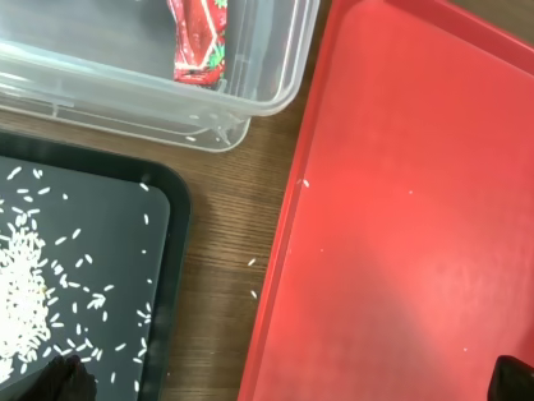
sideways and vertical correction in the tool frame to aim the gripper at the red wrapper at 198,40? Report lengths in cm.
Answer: left: 5.8 cm; up: 6.6 cm
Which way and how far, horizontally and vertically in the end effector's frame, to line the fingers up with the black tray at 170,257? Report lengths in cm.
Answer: left: 7.8 cm; down: 6.1 cm
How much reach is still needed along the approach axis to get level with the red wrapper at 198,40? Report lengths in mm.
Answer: 212 mm
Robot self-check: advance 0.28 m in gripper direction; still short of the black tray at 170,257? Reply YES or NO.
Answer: NO
